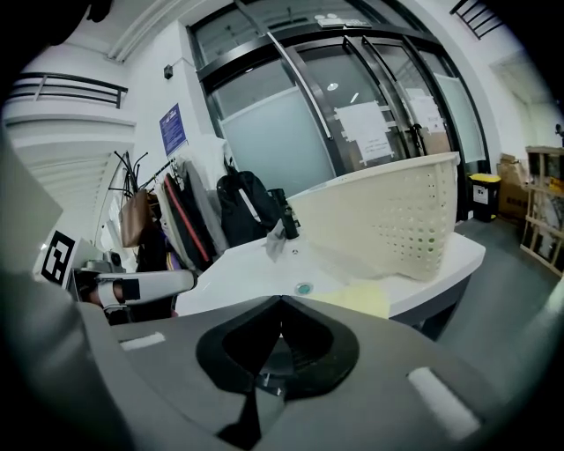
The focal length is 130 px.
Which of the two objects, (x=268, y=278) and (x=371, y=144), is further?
(x=371, y=144)

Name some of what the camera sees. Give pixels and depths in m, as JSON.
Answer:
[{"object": "grey towel", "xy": [277, 242], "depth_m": 0.447}, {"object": "cream basket", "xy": [388, 225], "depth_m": 0.139}, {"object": "pale yellow towel", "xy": [352, 299], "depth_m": 0.152}]

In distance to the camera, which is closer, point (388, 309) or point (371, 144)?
point (388, 309)

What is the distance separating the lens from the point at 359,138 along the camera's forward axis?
974 millimetres

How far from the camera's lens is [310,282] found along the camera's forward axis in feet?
1.323

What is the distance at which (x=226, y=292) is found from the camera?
0.334m

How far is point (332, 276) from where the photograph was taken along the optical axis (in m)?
0.381

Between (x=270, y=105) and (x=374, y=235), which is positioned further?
(x=270, y=105)

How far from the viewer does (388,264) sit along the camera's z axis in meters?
0.166

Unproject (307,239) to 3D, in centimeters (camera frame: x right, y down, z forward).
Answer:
(8.1, 3.7, 39.9)

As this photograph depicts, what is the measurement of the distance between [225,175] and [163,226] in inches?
22.82

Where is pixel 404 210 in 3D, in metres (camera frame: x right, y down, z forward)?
(0.132, -0.018, 0.111)

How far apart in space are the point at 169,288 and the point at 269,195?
0.704 m

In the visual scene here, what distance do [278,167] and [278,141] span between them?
25.6 centimetres

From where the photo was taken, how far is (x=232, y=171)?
0.808 metres

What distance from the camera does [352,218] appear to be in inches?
7.33

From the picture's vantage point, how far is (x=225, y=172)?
2.576 ft

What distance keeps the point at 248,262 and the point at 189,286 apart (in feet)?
1.140
